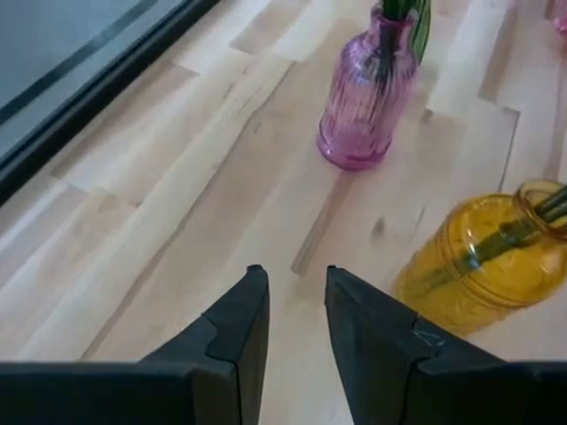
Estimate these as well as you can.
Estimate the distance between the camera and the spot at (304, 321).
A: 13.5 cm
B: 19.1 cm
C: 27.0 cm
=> C
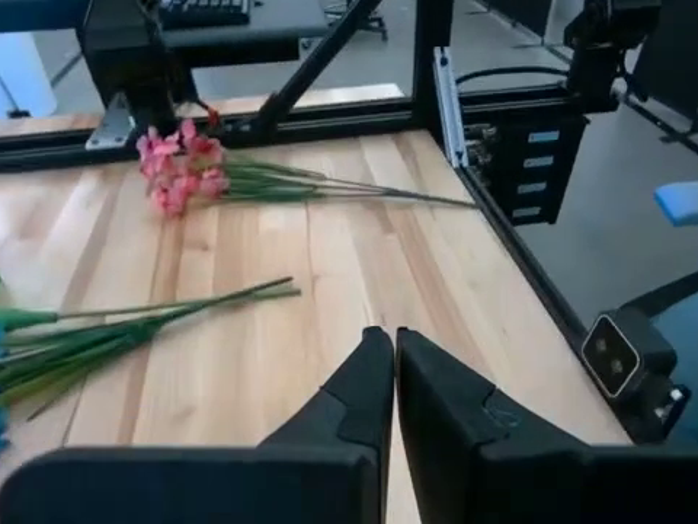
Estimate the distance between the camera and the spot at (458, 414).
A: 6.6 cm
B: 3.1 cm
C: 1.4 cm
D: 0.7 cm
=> A
